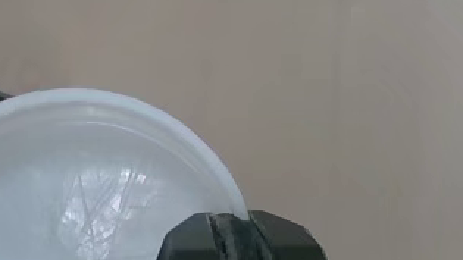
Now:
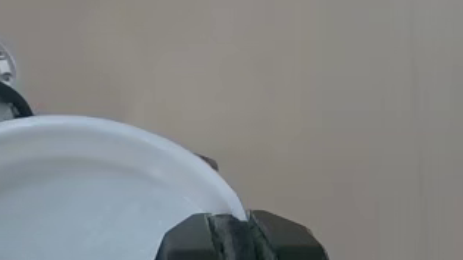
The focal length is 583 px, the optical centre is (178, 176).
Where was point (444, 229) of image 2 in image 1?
[339, 241]
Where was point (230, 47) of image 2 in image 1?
[170, 47]
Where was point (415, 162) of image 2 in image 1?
[321, 178]
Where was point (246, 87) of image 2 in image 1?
[181, 86]
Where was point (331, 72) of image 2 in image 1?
[259, 86]
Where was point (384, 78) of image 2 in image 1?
[304, 99]
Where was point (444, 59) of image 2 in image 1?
[357, 91]
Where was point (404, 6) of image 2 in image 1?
[330, 38]
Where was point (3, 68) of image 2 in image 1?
out of view
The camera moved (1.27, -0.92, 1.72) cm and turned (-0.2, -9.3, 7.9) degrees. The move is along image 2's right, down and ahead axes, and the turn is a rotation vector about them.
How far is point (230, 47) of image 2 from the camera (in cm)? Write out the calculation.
Same point in image 1: (170, 47)
Lens distortion: small
With the camera's turn undone = (170, 47) rotated by (0.2, 9.3, -7.9) degrees = (247, 40)
Shift in x = 247 - 230 = 17 px
Pixels from centre = 247 - 178 = 69 px
Depth = (focal length × move right - pixels from centre × move ahead) / shift = (583 × 1.27 - 69 × 1.72) / 17 = (740.41 - 118.68) / 17 = 621.73 / 17 = 36.6 cm
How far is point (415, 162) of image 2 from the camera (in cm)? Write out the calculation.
Same point in image 1: (321, 178)
Lens distortion: small
With the camera's turn undone = (321, 178) rotated by (0.2, 9.3, -7.9) degrees = (425, 148)
Shift in y = 148 - 162 = -14 px
Pixels from centre = 148 - 176 = -28 px
Depth = (focal length × move down - pixels from centre × move ahead) / shift = (583 × (-0.92) - (-28) × 1.72) / (-14) = (-536.36 - (-48.16)) / (-14) = -488.2 / (-14) = 34.9 cm
